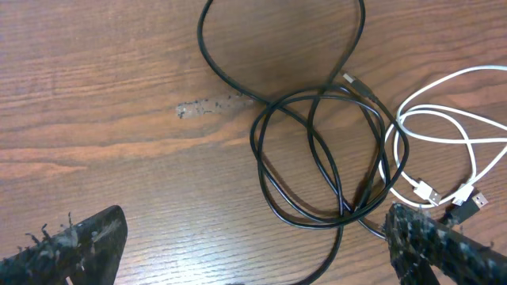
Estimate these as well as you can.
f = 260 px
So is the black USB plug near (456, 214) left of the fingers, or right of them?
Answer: right
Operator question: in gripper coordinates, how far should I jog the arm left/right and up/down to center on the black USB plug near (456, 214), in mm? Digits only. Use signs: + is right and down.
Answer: [203, 100]
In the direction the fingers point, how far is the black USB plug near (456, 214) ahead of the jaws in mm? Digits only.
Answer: 129
